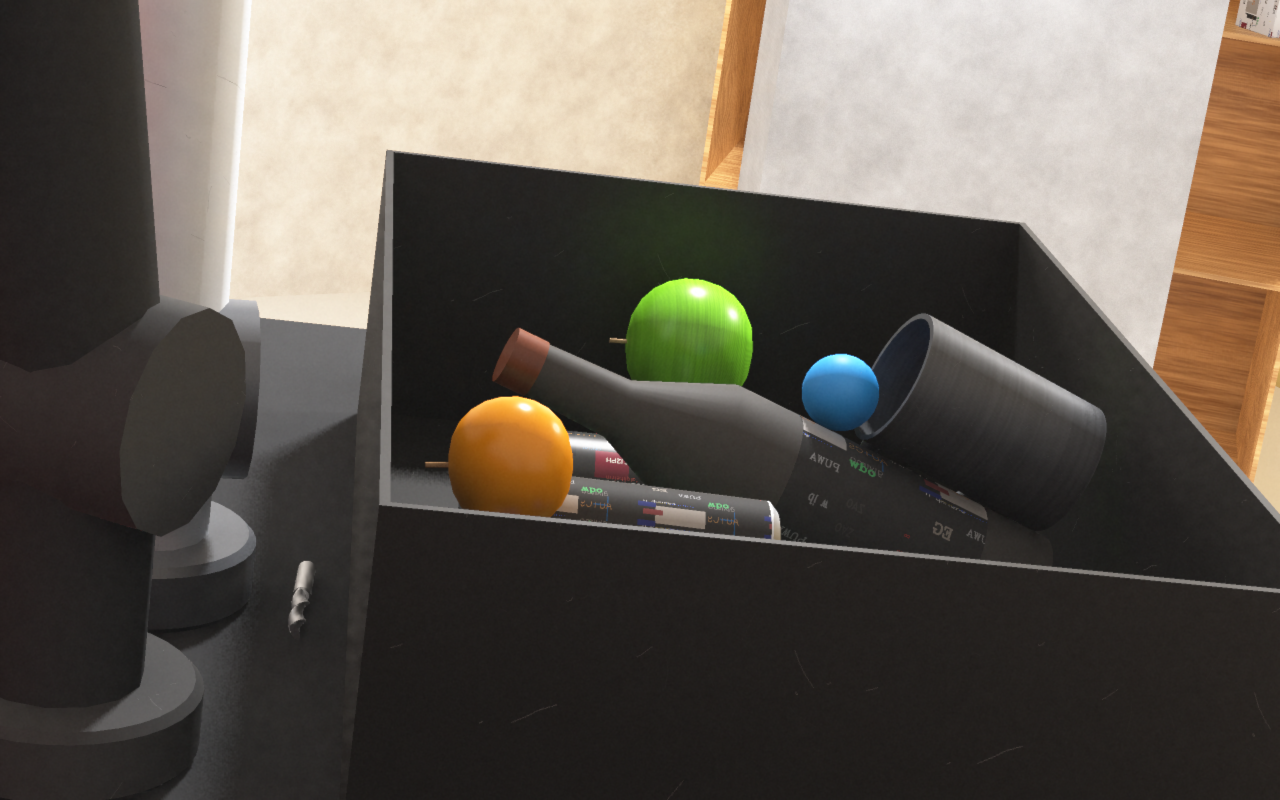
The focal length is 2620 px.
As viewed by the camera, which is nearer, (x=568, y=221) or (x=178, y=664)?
(x=178, y=664)

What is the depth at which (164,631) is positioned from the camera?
1.287 metres

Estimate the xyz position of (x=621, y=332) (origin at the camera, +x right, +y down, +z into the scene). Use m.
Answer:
(-0.012, -0.042, 1.633)

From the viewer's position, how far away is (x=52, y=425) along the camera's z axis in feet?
3.481

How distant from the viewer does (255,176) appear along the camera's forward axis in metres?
4.179

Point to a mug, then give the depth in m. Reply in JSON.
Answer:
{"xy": [983, 424], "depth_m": 1.325}

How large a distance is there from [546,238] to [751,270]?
12.9 centimetres

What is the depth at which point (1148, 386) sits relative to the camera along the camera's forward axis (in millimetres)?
1350

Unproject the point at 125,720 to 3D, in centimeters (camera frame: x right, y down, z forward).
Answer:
(-21.9, 13.7, 111.6)

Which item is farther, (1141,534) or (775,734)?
(1141,534)

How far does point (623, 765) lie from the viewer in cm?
106.7

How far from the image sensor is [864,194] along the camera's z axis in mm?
2717

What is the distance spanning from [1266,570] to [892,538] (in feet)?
0.733

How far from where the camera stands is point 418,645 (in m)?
1.042

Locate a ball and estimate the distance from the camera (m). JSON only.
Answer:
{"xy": [840, 392], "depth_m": 1.335}

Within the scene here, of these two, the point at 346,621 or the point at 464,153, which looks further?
the point at 464,153

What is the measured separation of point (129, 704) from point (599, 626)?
0.737ft

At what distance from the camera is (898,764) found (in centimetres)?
107.8

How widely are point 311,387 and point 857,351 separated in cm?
34.9
